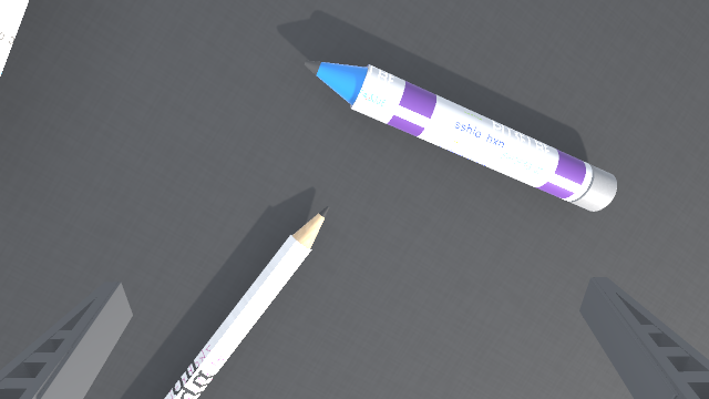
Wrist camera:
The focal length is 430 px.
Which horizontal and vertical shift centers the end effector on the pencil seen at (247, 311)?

1.5 inches left / 1.9 inches down.

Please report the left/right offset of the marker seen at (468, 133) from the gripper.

1.6 inches right.

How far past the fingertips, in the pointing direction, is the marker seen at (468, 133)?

2.9 inches.

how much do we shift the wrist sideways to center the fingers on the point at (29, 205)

4.3 inches left.

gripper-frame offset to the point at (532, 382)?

3.0 inches right / 3.8 inches down / 2.0 inches forward.

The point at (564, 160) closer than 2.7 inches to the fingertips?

No.

